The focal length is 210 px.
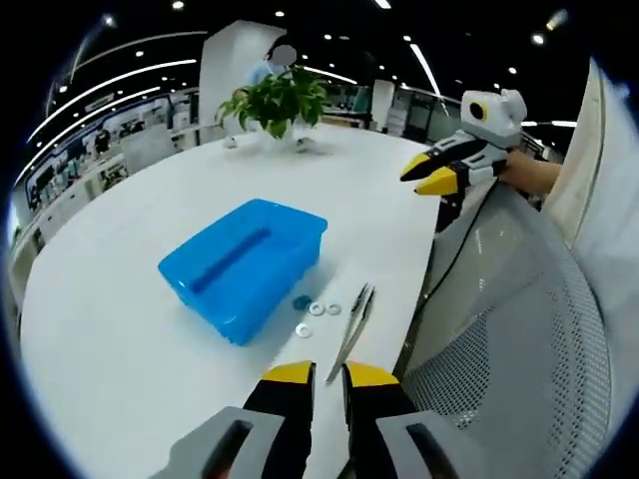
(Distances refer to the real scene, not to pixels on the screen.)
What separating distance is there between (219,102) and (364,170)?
3114 mm

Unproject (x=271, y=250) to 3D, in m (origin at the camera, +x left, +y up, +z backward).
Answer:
(0.080, 0.012, -0.272)

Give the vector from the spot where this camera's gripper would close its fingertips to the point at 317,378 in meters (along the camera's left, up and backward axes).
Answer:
(0.016, -0.044, -0.046)

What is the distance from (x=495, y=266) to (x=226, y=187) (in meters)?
0.534

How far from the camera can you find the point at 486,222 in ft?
0.813

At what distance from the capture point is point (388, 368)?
0.172 meters

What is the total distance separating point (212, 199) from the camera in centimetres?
38.4

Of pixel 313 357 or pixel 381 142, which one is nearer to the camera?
pixel 313 357

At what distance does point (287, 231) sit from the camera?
276mm

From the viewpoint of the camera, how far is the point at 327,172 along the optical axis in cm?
53.7

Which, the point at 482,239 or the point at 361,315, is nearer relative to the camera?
the point at 361,315

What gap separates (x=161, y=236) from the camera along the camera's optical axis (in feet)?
0.924

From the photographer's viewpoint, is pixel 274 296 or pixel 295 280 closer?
pixel 274 296

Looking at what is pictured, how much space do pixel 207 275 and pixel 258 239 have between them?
3.66 inches

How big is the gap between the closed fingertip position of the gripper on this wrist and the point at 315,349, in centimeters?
7.4

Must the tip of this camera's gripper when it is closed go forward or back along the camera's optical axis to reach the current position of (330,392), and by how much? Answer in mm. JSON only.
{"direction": "forward", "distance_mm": 38}

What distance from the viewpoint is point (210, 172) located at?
0.512 meters

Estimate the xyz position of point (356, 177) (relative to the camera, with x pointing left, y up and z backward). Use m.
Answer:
(-0.068, 0.221, -0.529)

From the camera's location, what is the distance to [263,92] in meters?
0.487

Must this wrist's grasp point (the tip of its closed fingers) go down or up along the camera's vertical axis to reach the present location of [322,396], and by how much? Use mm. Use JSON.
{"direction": "down", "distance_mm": 56}

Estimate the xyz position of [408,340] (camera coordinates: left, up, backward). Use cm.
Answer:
(-9.1, -9.5, -22.4)

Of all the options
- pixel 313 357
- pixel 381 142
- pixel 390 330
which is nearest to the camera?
pixel 313 357

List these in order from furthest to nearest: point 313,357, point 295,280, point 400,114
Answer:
point 400,114
point 295,280
point 313,357

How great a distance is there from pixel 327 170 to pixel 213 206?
12.76 inches

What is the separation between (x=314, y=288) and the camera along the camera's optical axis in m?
0.237

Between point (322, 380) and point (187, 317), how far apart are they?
0.158 m

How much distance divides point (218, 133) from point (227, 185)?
2.835 m
